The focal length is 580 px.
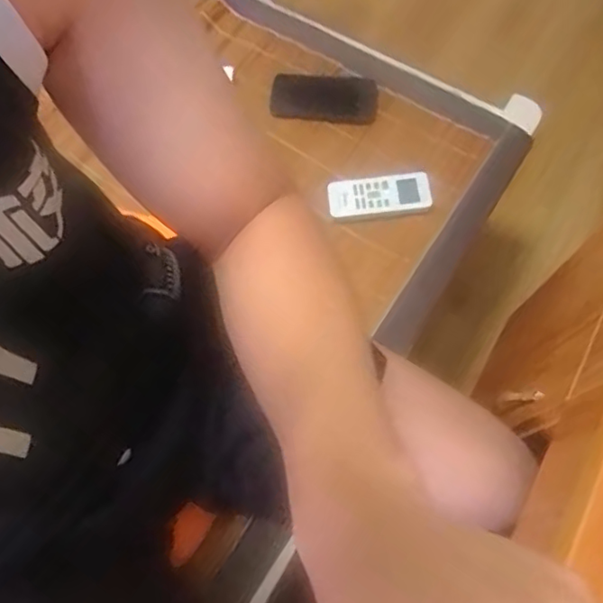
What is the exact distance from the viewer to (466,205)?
2.743 ft

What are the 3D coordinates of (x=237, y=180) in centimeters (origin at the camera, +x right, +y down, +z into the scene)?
(-3.7, -6.9, 32.8)

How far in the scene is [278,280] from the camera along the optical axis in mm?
319

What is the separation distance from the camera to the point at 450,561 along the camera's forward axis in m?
0.185

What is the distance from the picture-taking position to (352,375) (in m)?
0.280

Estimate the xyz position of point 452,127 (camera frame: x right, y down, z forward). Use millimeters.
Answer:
(208, -239, 803)

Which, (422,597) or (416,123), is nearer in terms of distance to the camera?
(422,597)

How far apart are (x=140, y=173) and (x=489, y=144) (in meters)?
0.577

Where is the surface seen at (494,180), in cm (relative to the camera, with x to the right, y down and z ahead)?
(26.9, -16.9, 81.9)

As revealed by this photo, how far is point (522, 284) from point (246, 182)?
101.3 centimetres

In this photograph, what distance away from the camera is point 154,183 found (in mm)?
333

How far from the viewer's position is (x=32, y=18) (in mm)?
235

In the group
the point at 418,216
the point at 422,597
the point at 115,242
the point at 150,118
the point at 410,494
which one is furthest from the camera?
the point at 418,216

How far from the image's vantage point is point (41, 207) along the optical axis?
11.72 inches

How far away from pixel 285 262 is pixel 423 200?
1.536 feet

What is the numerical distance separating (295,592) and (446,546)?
578mm

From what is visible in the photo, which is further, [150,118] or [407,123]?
[407,123]

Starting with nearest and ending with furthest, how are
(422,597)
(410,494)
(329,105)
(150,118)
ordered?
(422,597)
(410,494)
(150,118)
(329,105)

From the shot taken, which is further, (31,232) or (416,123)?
(416,123)

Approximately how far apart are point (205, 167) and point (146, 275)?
0.225 m

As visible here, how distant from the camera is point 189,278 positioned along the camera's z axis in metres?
0.574

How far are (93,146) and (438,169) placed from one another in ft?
1.868

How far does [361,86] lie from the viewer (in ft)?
2.759
